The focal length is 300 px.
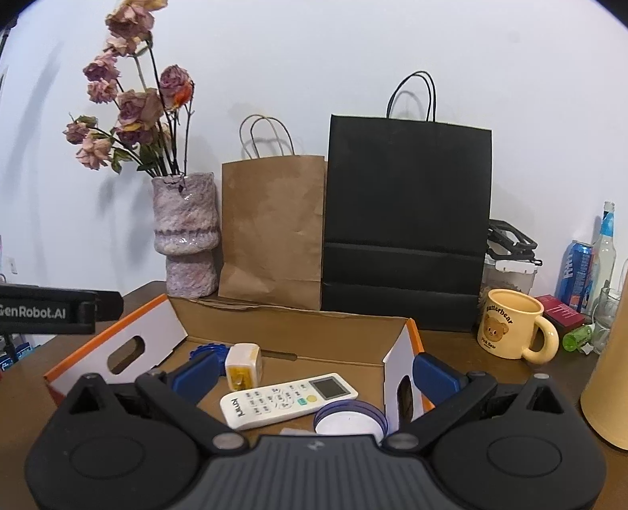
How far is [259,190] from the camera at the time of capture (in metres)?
0.512

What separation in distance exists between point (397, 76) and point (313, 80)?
0.514 feet

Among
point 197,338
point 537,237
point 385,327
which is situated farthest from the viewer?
point 537,237

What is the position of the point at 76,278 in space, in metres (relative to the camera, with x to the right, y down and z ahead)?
(-0.800, 0.054, 0.763)

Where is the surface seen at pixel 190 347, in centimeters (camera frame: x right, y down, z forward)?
(-16.9, 12.3, 36.7)

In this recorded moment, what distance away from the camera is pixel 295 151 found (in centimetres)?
53.7

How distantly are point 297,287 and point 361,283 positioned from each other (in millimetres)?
117

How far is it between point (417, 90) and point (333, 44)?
0.182 m

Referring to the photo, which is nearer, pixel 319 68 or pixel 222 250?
pixel 319 68

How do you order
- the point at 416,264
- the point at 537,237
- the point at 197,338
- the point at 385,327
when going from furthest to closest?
the point at 537,237 → the point at 416,264 → the point at 197,338 → the point at 385,327

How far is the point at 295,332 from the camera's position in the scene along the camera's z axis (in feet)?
1.156

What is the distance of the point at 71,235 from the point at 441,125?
3.399 ft

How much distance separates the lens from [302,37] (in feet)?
1.554

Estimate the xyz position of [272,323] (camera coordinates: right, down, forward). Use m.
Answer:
(-0.052, 0.084, 0.356)

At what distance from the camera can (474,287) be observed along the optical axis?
0.410 metres

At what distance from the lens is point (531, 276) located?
1.283 feet

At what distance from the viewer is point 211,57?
51.7cm

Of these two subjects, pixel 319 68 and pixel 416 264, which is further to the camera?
pixel 319 68

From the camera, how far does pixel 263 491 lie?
0.123 feet

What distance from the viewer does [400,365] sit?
28.4 cm

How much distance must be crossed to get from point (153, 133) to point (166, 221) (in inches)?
6.31

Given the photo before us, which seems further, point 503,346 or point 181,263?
point 181,263

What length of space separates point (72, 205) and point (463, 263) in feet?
3.432
